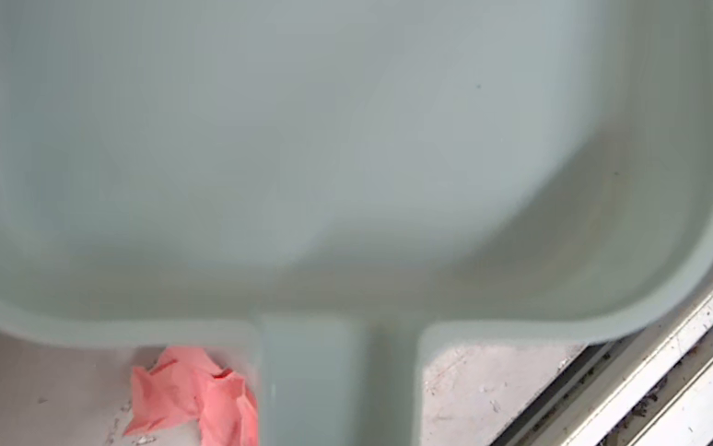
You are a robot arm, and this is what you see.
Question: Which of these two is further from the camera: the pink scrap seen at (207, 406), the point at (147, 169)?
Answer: pink scrap seen at (207, 406)

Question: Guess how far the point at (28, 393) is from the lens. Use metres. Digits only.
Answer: 0.183

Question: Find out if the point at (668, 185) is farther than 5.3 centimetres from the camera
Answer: yep

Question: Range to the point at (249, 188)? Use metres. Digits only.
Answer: 0.103

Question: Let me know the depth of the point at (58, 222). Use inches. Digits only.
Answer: 3.8

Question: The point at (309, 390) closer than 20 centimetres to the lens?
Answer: yep

